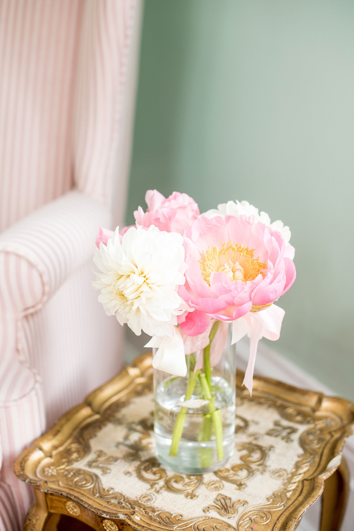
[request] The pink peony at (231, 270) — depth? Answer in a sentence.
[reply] From where the picture was taken, the pink peony at (231, 270) is about 0.827 m away.
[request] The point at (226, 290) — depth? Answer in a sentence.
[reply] From where the picture was taken, the point at (226, 290) is about 0.792 m away.
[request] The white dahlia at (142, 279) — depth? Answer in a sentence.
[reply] From where the picture was taken, the white dahlia at (142, 279) is about 0.787 m away.
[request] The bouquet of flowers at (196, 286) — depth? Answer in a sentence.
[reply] From where the picture was taken, the bouquet of flowers at (196, 286) is about 0.802 m away.
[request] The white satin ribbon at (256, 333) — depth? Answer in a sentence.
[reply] From where the picture was taken, the white satin ribbon at (256, 333) is about 0.855 m away.
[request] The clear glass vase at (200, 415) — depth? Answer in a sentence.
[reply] From where the picture was taken, the clear glass vase at (200, 415) is about 0.960 m away.
